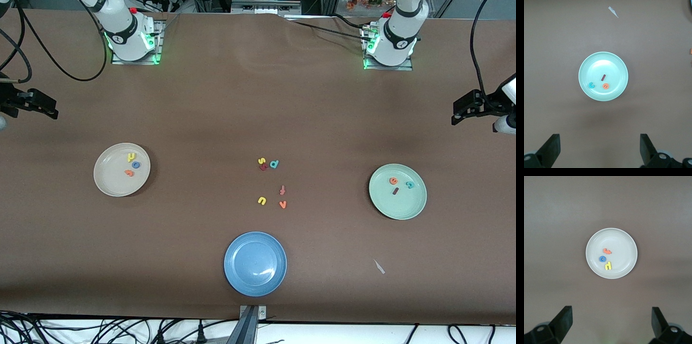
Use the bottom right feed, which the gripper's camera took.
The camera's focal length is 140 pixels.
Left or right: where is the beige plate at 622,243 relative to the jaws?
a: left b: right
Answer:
b
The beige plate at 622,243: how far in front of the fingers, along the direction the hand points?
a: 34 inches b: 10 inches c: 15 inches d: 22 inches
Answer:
c
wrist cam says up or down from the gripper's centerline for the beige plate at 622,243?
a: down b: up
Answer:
b
